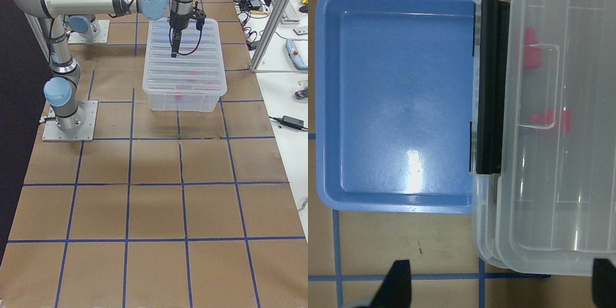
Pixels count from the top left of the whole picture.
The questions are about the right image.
How far is the red block at (549, 118) in front of your fingers, counting only the direction they point, in centimetres? Answer in JSON.
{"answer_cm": 17.9}
Distance the end effector must still advance to draw level with the latch at (488, 90), in centimetres? Answer in JSON.
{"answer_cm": 15.0}
What's the forward offset of the tray at (402, 109) from the fingertips along the tool axis, in centimetres? Answer in JSON.
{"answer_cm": 31.9}
In gripper terms, how much left/right and up/down until the tool tip points at the red block at (549, 118), in centimetres? Answer in JSON. Count right and down as positive.
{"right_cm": 6.5, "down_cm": -8.0}
So is the tray at (402, 109) left of the fingers, or right of them? Answer in JSON.
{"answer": "left"}
